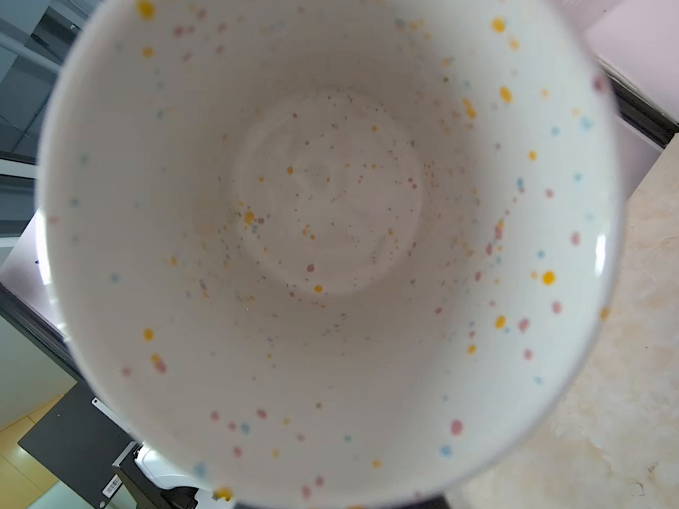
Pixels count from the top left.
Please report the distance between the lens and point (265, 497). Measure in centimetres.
It's 5.8 centimetres away.

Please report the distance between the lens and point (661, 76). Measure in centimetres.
It's 57.0 centimetres away.

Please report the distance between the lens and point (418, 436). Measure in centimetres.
It's 6.9 centimetres away.

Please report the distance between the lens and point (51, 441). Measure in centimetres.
It's 80.0 centimetres away.

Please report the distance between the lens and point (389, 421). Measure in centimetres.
It's 7.4 centimetres away.

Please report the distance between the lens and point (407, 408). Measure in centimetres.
It's 7.6 centimetres away.

